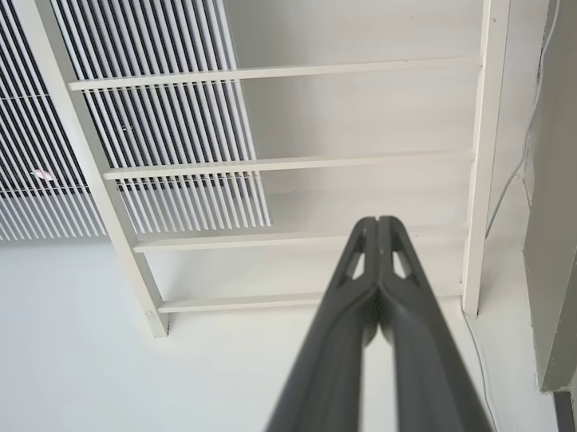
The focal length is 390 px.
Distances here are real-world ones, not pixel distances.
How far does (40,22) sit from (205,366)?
856 mm

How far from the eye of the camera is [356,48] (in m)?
0.903

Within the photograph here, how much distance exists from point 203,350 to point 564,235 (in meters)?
0.944

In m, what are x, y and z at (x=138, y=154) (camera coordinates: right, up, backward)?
(-0.327, 0.140, -0.942)

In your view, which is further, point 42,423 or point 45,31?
point 42,423

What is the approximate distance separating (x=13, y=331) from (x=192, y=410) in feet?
1.901

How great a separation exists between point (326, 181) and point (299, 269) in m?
0.256

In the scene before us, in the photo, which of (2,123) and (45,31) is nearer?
(45,31)

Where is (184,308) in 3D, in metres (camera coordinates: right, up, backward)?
(-0.268, -0.246, -1.130)

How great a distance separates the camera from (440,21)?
83.8 cm

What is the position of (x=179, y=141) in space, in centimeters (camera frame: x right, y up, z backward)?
(-23.0, 16.4, -90.6)

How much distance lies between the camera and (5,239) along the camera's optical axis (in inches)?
52.45

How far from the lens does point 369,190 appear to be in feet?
3.606

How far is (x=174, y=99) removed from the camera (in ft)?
2.805

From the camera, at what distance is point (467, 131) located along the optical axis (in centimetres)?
95.6

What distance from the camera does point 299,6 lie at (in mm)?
873

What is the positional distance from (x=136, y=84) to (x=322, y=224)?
1.958 feet

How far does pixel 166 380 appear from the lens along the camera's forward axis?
1.126 meters

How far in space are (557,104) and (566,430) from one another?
0.802 m

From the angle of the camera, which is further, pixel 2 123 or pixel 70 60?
pixel 2 123

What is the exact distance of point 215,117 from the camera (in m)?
0.863
